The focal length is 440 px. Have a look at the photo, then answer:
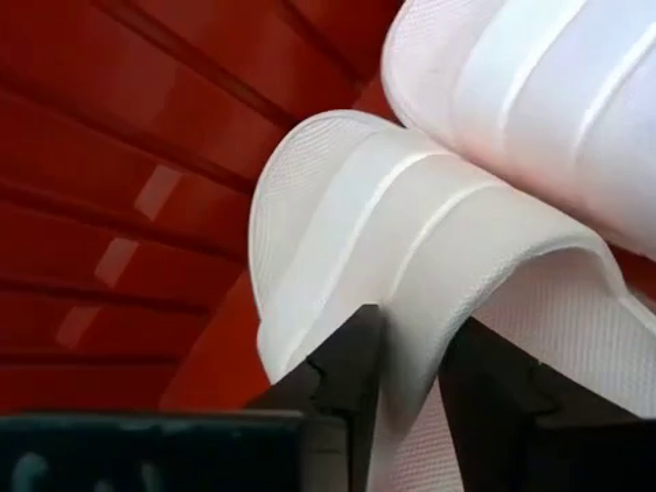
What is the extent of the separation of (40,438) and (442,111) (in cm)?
14.4

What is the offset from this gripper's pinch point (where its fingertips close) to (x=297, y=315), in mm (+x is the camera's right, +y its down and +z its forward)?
(-28, 0, 21)

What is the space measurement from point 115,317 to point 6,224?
5.8cm

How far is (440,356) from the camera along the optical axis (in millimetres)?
88

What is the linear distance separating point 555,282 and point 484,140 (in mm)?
46

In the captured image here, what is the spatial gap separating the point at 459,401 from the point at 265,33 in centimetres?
14.4

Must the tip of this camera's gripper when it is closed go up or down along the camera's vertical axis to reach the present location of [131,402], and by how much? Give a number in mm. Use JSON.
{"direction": "down", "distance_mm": 56}

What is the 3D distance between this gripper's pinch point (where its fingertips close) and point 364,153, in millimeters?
53

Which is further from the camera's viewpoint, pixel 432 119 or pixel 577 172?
pixel 432 119

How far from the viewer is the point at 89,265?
0.574 ft

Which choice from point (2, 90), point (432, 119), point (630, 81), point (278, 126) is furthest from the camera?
point (278, 126)

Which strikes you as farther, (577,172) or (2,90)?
(2,90)

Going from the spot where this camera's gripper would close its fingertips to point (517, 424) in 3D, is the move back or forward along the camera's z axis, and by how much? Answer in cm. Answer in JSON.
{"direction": "back", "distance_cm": 5.2}

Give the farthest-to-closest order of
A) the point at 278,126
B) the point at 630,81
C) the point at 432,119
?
the point at 278,126 → the point at 432,119 → the point at 630,81

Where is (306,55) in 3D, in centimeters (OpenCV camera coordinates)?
(-0.8, -7.6, 17.9)

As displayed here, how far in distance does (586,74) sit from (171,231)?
0.514 feet

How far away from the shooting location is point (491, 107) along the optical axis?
0.122m

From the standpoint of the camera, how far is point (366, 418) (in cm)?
7.4

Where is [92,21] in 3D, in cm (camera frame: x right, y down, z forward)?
(-6.8, -6.5, 13.3)

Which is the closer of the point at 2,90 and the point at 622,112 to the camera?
the point at 622,112

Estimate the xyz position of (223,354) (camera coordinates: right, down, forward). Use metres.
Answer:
(-0.049, 0.052, 0.215)

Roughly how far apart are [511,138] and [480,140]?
0.49 inches

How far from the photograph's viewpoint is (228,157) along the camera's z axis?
184mm

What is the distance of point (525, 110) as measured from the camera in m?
0.113

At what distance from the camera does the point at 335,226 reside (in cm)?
12.7

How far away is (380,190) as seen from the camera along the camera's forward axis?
11.9cm

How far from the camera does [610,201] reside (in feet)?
0.330
